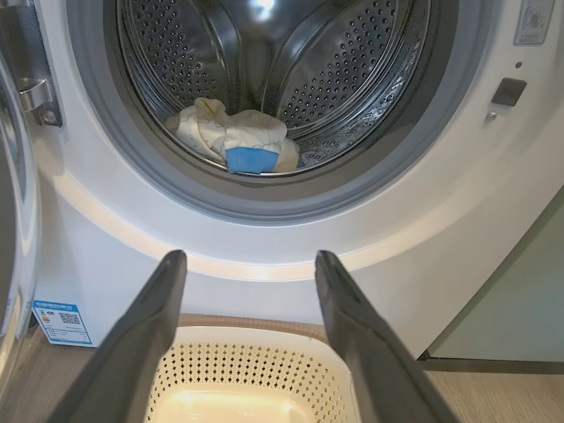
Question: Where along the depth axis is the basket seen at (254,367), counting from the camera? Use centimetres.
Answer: 50.9

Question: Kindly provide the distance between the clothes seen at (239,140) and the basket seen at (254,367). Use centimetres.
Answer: 34.4

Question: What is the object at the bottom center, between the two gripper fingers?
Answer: A cream plastic basket with holes

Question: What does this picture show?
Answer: An open front-loading washing machine with a small bundle of off-white and blue fabric inside, a cream plastic basket on the floor in front of it, and two dark gripper fingers in the foreground.

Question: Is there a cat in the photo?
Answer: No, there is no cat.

